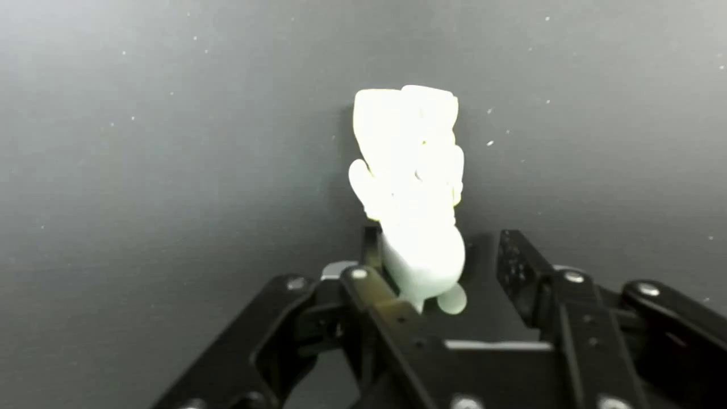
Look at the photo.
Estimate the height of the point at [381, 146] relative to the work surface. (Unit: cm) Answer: Approximately 1.8 centimetres.
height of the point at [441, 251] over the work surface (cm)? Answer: Approximately 3.3 centimetres.
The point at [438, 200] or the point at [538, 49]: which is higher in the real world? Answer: The point at [438, 200].
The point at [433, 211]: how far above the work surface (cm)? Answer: Approximately 2.7 centimetres.
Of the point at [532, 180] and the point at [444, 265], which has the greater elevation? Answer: The point at [444, 265].
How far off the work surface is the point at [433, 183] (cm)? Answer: Approximately 2.2 centimetres.
